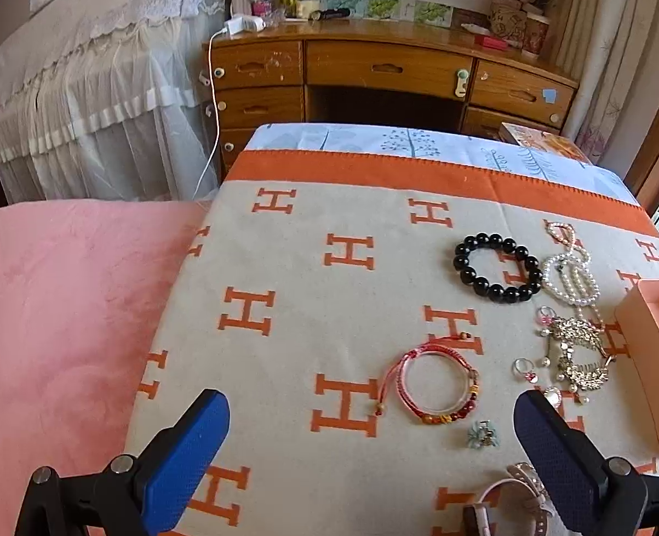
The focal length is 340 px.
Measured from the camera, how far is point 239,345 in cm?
25.9

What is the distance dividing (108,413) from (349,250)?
0.380 meters

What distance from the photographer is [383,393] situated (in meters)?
0.227

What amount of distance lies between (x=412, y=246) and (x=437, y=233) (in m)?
0.036

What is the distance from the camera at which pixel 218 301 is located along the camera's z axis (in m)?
0.288

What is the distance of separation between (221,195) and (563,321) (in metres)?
0.397

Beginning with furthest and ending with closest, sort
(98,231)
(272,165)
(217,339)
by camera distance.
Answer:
(98,231), (272,165), (217,339)

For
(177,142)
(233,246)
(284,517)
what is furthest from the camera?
(177,142)

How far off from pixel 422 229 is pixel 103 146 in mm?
1325

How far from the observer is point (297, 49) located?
2.804ft

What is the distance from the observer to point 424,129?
1.033 metres

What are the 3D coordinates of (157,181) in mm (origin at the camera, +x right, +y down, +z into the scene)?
(-687, -352, 1186)

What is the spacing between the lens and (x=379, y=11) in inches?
43.86

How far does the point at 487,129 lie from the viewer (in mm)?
920

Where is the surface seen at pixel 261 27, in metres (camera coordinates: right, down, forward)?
(-0.245, -0.788, 0.881)

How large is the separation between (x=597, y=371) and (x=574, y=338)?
0.039 m

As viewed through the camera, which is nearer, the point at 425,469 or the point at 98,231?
the point at 425,469

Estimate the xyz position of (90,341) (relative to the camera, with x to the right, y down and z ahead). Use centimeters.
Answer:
(-37.5, 10.1, 41.5)

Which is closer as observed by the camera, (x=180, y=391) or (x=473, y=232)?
(x=180, y=391)

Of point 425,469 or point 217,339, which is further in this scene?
point 217,339

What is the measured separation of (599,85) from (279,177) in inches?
40.01

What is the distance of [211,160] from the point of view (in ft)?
3.972

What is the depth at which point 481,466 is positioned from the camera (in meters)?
0.186
